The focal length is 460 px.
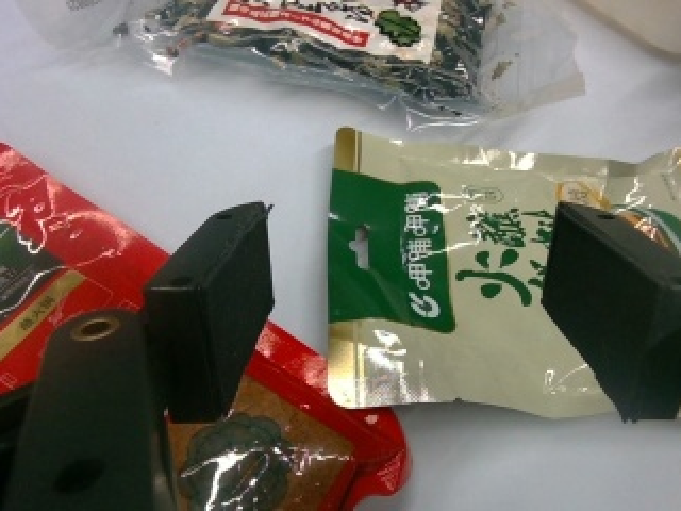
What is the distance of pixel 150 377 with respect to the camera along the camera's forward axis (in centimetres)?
6.4

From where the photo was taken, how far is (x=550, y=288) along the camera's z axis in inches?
4.15

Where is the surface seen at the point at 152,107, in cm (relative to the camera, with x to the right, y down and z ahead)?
(-8.9, -7.0, 22.7)

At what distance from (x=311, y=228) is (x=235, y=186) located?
0.130 ft

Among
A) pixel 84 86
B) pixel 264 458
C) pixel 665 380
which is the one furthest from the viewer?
pixel 84 86

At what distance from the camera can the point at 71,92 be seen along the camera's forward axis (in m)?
0.228

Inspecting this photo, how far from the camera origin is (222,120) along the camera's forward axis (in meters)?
0.226

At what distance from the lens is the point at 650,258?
3.07 inches

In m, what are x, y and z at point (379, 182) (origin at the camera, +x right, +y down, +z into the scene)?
(0.018, -0.032, 0.204)

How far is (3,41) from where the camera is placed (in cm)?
24.5

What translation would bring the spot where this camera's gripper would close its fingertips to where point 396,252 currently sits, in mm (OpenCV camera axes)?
(8, 3, 76)

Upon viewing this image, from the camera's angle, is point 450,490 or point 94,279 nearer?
point 450,490

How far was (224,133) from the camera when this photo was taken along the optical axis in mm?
221

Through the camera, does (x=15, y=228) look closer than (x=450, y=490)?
No

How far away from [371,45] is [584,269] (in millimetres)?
189

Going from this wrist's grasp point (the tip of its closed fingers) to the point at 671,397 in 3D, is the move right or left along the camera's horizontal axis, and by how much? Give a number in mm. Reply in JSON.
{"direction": "right", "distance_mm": 43}

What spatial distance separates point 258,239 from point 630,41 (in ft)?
1.070

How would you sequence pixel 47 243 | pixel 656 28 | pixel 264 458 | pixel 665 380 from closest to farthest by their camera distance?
pixel 665 380 < pixel 264 458 < pixel 47 243 < pixel 656 28

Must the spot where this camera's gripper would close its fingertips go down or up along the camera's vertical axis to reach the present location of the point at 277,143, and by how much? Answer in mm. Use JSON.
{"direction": "up", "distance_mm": 48}

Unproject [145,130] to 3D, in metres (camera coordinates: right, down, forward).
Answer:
(-0.088, -0.057, 0.218)

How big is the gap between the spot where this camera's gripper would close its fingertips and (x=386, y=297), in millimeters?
66

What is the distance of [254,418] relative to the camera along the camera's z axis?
13.1cm

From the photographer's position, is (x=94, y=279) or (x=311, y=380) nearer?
(x=311, y=380)

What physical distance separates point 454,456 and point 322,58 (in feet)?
0.621

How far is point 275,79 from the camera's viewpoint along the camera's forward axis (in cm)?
24.0

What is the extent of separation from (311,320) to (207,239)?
8.6 cm

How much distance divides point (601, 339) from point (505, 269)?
3.74 inches
